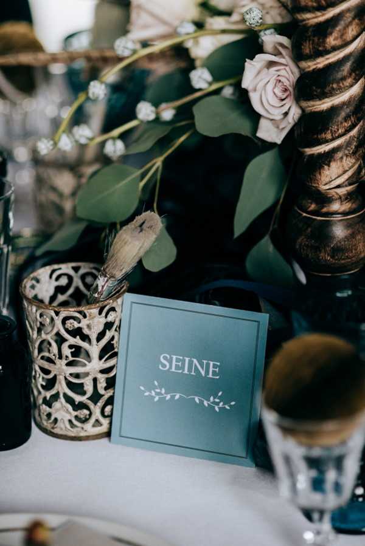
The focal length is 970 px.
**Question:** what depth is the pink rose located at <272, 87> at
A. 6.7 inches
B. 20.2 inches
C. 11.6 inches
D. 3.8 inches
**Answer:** B

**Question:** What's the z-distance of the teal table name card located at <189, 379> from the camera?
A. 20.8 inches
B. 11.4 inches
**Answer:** A

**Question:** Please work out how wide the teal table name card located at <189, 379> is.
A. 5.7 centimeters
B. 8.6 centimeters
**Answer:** B

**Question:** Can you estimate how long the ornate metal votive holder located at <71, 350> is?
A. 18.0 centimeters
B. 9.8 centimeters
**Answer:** B

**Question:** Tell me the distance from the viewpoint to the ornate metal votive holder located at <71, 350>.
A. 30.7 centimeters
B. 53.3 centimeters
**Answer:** B

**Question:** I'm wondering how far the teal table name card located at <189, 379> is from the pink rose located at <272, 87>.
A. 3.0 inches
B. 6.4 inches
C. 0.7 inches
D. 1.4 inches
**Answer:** B

